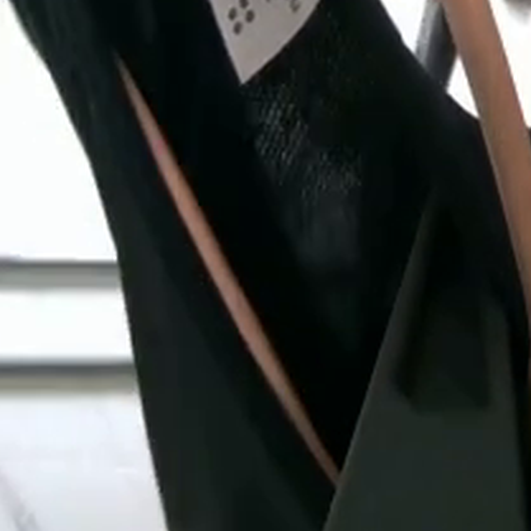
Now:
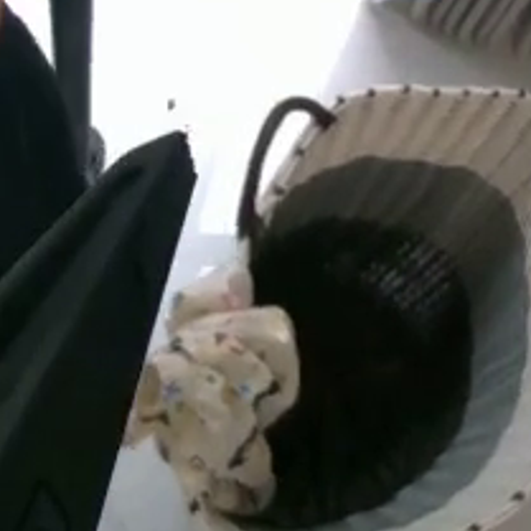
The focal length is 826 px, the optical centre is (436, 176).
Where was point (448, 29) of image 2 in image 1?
out of view
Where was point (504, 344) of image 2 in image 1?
out of view
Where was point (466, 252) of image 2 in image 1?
out of view
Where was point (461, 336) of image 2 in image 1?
out of view
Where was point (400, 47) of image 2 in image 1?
out of view
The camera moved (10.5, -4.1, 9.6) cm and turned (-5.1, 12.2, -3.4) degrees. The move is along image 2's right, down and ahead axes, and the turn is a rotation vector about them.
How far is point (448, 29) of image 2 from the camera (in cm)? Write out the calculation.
Match in image 1: out of view, so can't triangulate
Depth ≈ 141.7 cm
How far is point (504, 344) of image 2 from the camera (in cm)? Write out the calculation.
Match in image 1: out of view, so can't triangulate
Depth ≈ 108.1 cm
